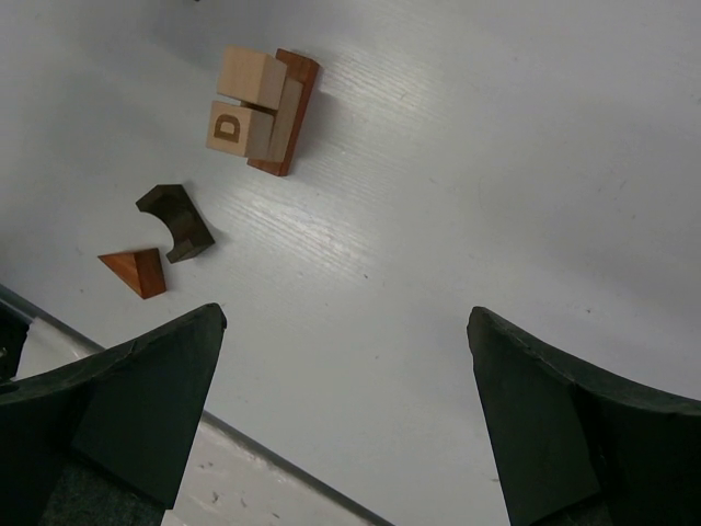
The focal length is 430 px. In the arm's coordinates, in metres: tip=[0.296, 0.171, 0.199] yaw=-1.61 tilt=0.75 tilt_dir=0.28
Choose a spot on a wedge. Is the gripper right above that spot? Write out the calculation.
Wedge: at (136, 270)
Going straight down, the gripper lands at: (424, 243)
Error right in the image: about -0.243 m
Error up in the image: about -0.028 m
Image right, in the arm's axes = (cos(yaw), sin(yaw)) = (cos(-1.61), sin(-1.61)) = (-0.039, -0.999)
Image up, in the arm's axes = (-sin(yaw), cos(yaw)) = (0.999, -0.039)
Move = error right * image right + error up * image up = -0.243 * (-0.039, -0.999) + (-0.028) * (0.999, -0.039) = (-0.018, 0.244) m
Target = tip + move = (0.296, 0.171) + (-0.018, 0.244) = (0.278, 0.415) m
Distance to move = sqrt((-0.018)^2 + 0.244^2) = 0.245 m
Lined up (within 0.02 m)? 0.245 >= 0.02, so no
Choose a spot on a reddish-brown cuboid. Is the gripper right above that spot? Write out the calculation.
Reddish-brown cuboid: at (284, 110)
Going straight down, the gripper lands at: (424, 243)
Error right in the image: about -0.094 m
Error up in the image: about 0.096 m
Image right, in the arm's axes = (cos(yaw), sin(yaw)) = (cos(-1.61), sin(-1.61)) = (-0.039, -0.999)
Image up, in the arm's axes = (-sin(yaw), cos(yaw)) = (0.999, -0.039)
Move = error right * image right + error up * image up = -0.094 * (-0.039, -0.999) + 0.096 * (0.999, -0.039) = (0.100, 0.090) m
Target = tip + move = (0.296, 0.171) + (0.100, 0.090) = (0.396, 0.261) m
Distance to move = sqrt(0.100^2 + 0.090^2) = 0.135 m
Lined up (within 0.02 m)? 0.135 >= 0.02, so no
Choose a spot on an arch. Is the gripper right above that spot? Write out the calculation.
Arch: at (175, 219)
Going straight down, the gripper lands at: (424, 243)
Error right in the image: about -0.210 m
Error up in the image: about 0.016 m
Image right, in the arm's axes = (cos(yaw), sin(yaw)) = (cos(-1.61), sin(-1.61)) = (-0.039, -0.999)
Image up, in the arm's axes = (-sin(yaw), cos(yaw)) = (0.999, -0.039)
Move = error right * image right + error up * image up = -0.210 * (-0.039, -0.999) + 0.016 * (0.999, -0.039) = (0.024, 0.209) m
Target = tip + move = (0.296, 0.171) + (0.024, 0.209) = (0.320, 0.380) m
Distance to move = sqrt(0.024^2 + 0.209^2) = 0.210 m
Lined up (within 0.02 m)? 0.210 >= 0.02, so no
